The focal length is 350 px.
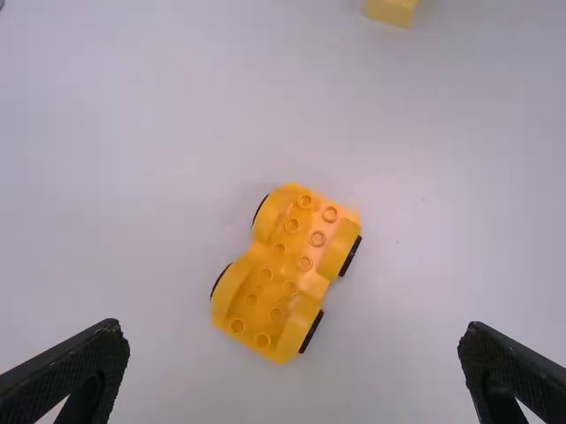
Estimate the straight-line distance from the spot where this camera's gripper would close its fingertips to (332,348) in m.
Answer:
0.119

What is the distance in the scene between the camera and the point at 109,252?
0.761 ft

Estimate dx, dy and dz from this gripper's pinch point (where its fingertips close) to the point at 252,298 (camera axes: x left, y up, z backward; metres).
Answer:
(0.022, -0.012, -0.098)

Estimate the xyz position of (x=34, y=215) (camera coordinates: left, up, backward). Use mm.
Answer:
(183, 0, -245)

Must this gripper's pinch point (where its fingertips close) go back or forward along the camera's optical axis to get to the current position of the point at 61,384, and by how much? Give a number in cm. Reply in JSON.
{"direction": "back", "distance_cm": 2.5}

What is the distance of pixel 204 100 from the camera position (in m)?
0.248

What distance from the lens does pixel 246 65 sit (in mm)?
250

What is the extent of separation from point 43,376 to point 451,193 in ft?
0.699

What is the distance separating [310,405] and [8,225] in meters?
0.243

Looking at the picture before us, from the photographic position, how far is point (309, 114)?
0.773ft

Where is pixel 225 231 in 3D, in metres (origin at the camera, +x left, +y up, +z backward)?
(0.043, -0.011, -0.225)

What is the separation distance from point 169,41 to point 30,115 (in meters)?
0.122

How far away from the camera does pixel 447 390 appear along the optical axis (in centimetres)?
19.1

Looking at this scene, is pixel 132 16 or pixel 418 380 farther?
pixel 132 16

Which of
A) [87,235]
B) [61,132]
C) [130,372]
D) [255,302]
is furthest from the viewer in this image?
[61,132]

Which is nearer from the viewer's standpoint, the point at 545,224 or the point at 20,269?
the point at 545,224

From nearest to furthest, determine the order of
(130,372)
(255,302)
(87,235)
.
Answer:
(255,302)
(130,372)
(87,235)

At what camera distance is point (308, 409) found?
7.77 inches

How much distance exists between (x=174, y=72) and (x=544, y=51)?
0.838ft

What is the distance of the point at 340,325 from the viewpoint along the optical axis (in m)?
0.205

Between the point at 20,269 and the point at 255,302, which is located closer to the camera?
the point at 255,302

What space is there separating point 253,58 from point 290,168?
0.295 feet

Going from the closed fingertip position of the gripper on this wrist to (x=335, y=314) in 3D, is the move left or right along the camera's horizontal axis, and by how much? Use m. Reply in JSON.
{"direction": "right", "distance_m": 0.026}

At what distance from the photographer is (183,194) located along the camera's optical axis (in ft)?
0.768

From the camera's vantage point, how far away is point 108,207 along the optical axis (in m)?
0.239

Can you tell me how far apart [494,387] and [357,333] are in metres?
0.126

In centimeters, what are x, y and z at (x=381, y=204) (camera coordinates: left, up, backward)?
(-5.7, 0.7, -21.7)
